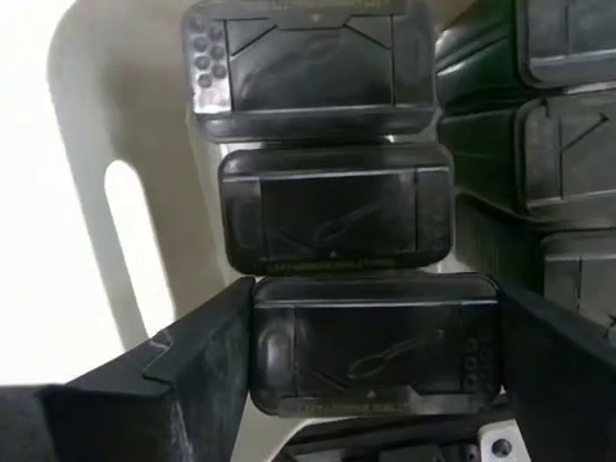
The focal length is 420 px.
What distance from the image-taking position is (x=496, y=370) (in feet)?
0.294

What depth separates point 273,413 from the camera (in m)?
0.095

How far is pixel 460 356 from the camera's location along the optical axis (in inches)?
3.54

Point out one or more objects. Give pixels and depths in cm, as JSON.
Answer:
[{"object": "white bin", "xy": [87, 193], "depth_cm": 11.0}, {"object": "black tin", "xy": [374, 340], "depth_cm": 9.1}]

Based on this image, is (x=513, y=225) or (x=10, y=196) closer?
(x=513, y=225)

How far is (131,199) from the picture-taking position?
0.420 ft

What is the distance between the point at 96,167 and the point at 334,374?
0.081 metres

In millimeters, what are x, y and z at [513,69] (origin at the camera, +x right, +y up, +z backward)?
(49, 39, -96)

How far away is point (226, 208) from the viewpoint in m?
0.103

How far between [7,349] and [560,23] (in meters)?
0.257

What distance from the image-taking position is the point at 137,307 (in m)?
0.119

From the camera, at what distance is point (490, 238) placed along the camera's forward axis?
128 millimetres

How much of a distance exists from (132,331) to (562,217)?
0.118m

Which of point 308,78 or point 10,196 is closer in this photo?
point 308,78

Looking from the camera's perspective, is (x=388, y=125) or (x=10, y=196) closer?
(x=388, y=125)

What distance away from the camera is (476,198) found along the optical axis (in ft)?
0.429

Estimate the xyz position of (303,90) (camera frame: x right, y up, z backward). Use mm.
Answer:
(-1, 32, -94)

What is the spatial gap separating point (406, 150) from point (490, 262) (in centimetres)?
5.5
